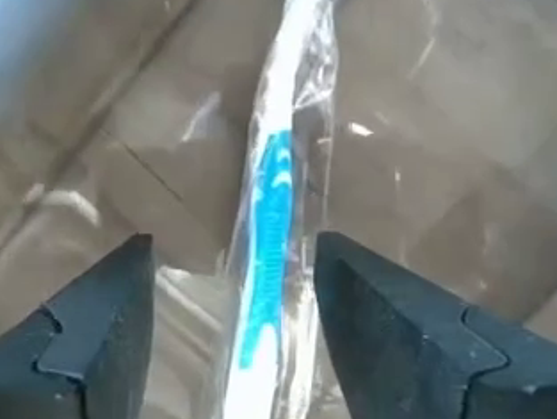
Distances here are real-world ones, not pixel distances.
the spot at (180,68)–the spot at (257,377) distance:
8.1 cm
distance the spot at (454,366) to the spot at (486,362):
0.3 cm
the spot at (538,31) z distance from camera:
14.5 cm
the spot at (121,414) observed depth:
7.7 cm
the spot at (212,122) depth:
15.2 cm
distance camera to the spot at (486,362):
6.7 cm
farther from lens, the spot at (454,366) or the spot at (257,377):
The spot at (257,377)
measured depth of the spot at (180,68):
14.8 cm
